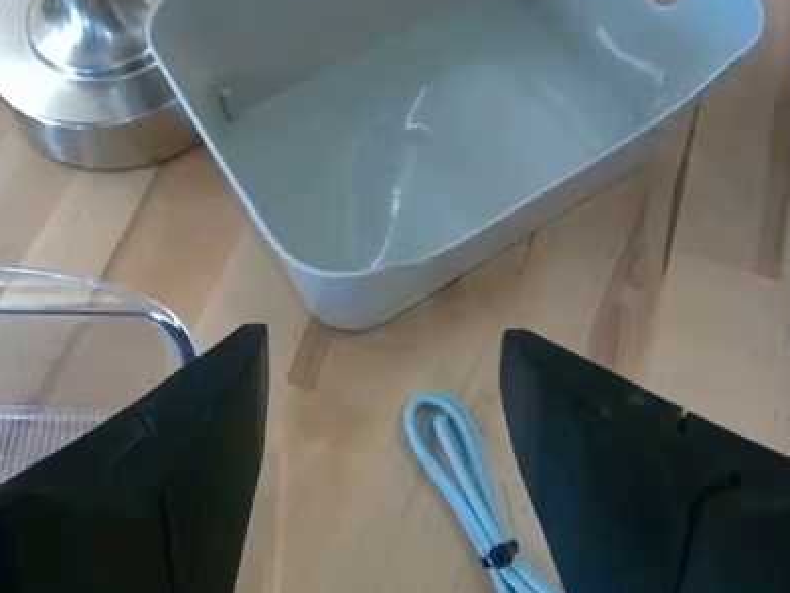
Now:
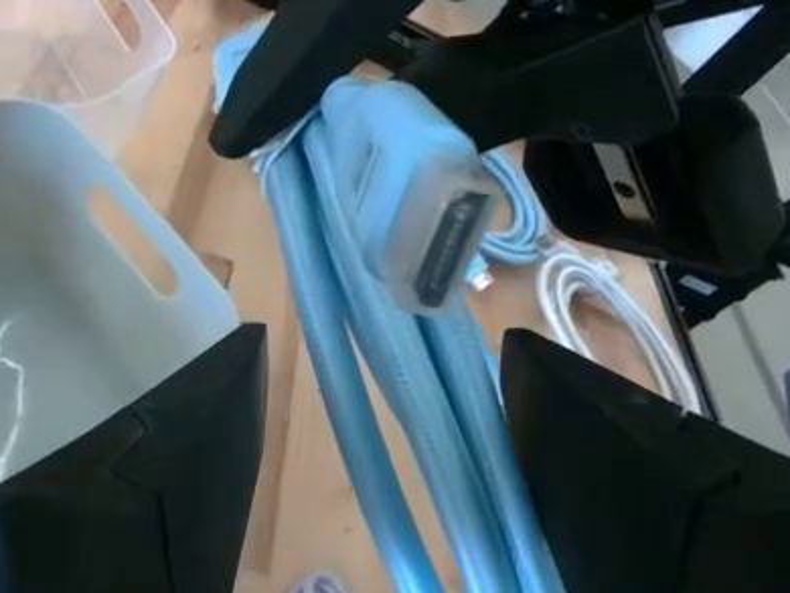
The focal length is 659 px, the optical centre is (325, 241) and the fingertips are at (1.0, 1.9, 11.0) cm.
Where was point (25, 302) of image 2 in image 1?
[519, 36]
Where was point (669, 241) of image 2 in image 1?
out of view
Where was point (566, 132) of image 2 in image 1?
out of view
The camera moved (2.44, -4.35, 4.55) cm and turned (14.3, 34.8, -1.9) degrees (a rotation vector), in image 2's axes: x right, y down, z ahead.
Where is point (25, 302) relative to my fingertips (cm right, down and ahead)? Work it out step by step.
Match in image 1: (519, 36)
Lens distortion: small
With the camera's turn undone = (519, 36) rotated by (-14.3, -34.8, 1.9) degrees = (108, 210)
Disparity in y = 210 − 302 = -92 px
Pixels from centre = 210 − 241 = -31 px
Depth = (focal length × move down − pixels from centre × move ahead) / disparity = (659 × (-4.35) − (-31) × 4.55) / (-92) = (-2866.65 − (-141.05)) / (-92) = -2725.6 / (-92) = 29.6 cm
Right of the camera = (x − centre x) × depth / focal length = (25 − 325) × 29.6 / 659 = -13.5 cm
Down from the camera = (y − centre y) × depth / focal length = (302 − 241) × 29.6 / 659 = 2.7 cm
From the fingertips = (right, down, depth) − fingertips = (-13.5, 2.7, 29.6) − (1.0, 1.9, 11.0) = (-14.5, 0.8, 18.6) cm
Would closing now pinch that exact spot? no
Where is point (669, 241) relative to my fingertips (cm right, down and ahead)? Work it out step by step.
Match in image 1: out of view, so can't triangulate
Depth ≈ 17.2 cm
Right of the camera = (x − centre x) × depth / focal length = (669 − 325) × 17.2 / 659 = 9.0 cm
Down from the camera = (y − centre y) × depth / focal length = (241 − 241) × 17.2 / 659 = 0.0 cm
From the fingertips = (right, down, depth) − fingertips = (9.0, 0.0, 17.2) − (1.0, 1.9, 11.0) = (8.0, -1.9, 6.2) cm
Would closing now pinch that exact spot? no
